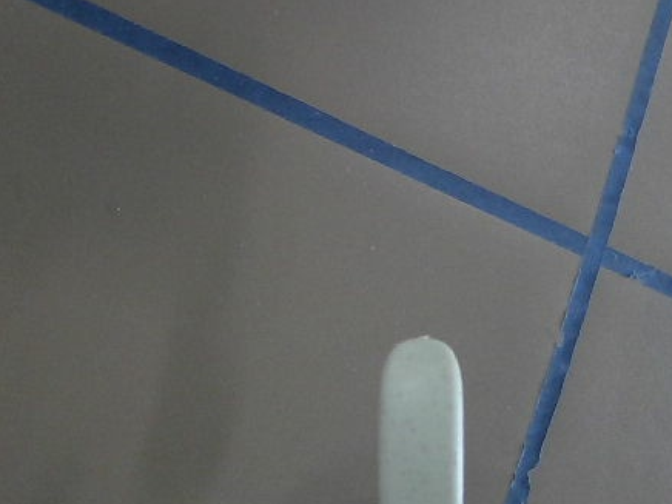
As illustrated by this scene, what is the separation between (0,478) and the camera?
264mm

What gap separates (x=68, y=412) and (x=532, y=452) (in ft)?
0.624

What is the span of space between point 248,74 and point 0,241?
4.50 inches

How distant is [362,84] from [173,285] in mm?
116

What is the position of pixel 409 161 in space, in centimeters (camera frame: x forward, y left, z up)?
(30.9, -3.2, 4.0)

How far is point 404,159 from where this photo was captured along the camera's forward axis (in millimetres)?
309

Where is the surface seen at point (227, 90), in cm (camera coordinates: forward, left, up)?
(29.3, 4.4, 6.6)

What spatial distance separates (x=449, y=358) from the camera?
0.137 m

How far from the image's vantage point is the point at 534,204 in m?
0.321

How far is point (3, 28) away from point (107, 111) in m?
0.049

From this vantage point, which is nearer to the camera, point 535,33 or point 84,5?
point 84,5

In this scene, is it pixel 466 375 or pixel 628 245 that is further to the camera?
pixel 628 245

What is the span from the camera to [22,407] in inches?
10.53

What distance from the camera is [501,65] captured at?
0.323 meters

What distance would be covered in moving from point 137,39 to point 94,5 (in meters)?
0.021

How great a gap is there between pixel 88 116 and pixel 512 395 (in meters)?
0.210

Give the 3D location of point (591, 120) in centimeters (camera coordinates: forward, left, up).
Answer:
(33.1, -12.0, 6.2)

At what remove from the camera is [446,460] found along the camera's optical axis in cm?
13.2

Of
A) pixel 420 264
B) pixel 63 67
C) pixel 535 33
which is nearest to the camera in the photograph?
pixel 63 67

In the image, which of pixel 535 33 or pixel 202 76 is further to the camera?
pixel 535 33

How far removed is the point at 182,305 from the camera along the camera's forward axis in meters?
0.283

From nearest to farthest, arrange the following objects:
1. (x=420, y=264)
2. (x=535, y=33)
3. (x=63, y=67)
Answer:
1. (x=63, y=67)
2. (x=420, y=264)
3. (x=535, y=33)

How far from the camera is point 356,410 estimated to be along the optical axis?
0.296 meters
